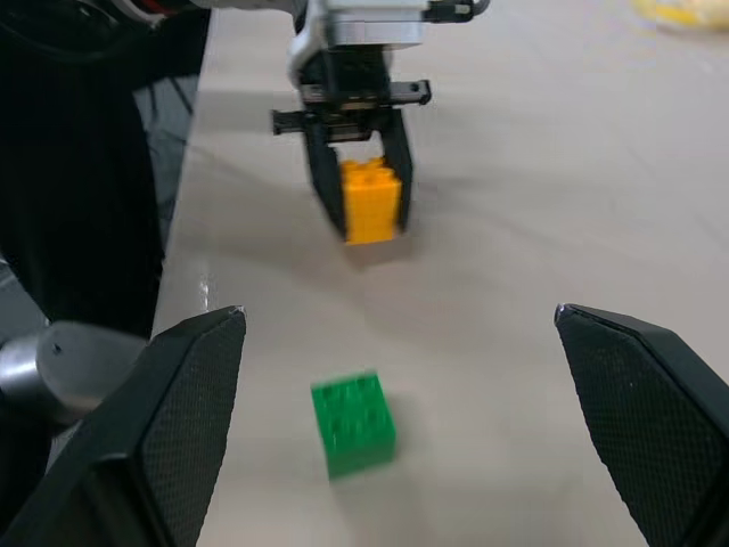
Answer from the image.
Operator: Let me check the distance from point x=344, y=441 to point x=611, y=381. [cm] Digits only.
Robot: 11.9
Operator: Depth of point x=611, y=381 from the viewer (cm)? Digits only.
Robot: 8.0
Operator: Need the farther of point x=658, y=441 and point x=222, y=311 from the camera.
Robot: point x=222, y=311
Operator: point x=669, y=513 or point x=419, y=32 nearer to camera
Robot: point x=669, y=513
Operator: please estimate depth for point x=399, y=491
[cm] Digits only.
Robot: 19.4
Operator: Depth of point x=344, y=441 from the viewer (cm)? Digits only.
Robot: 17.7
